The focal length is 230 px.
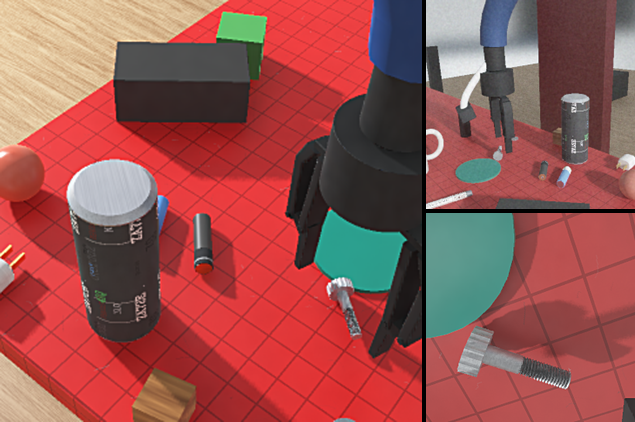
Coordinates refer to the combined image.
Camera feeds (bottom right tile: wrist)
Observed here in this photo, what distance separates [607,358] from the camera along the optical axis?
106 mm

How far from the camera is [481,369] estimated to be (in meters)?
0.111

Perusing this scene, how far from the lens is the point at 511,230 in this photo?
0.082m

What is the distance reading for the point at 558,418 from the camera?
120 millimetres

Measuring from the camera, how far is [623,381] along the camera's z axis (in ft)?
0.361

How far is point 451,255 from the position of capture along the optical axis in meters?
0.087

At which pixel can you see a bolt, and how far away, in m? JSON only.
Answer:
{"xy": [506, 361], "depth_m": 0.093}
